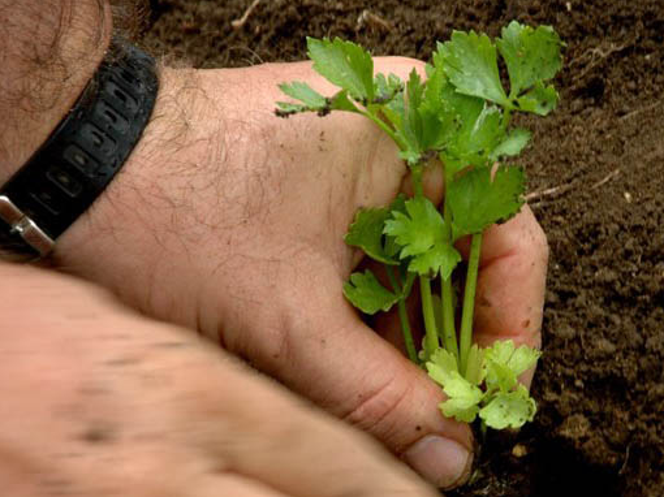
How far are the black wristwatch at x=61, y=163 and the metal buckle at x=16, y=221 from each other? (in m) Format: JSON
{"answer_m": 0.020}
